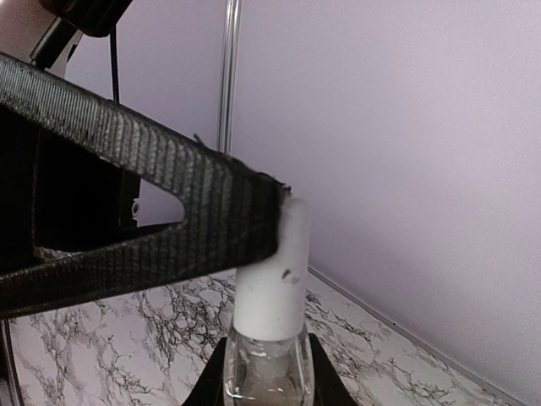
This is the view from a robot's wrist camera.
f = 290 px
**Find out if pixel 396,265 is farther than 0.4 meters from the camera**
Yes.

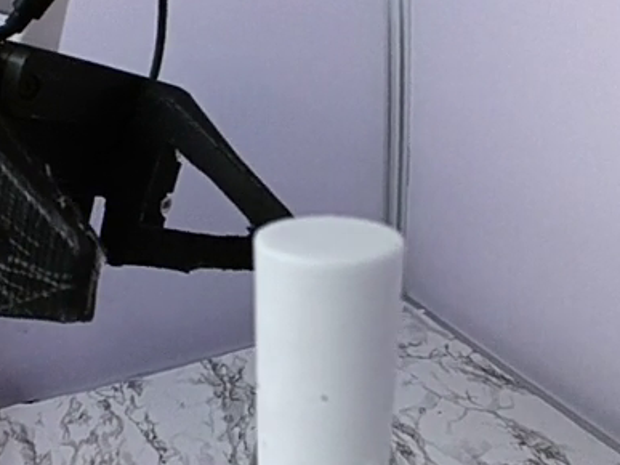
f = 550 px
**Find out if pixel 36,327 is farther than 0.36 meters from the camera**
Yes.

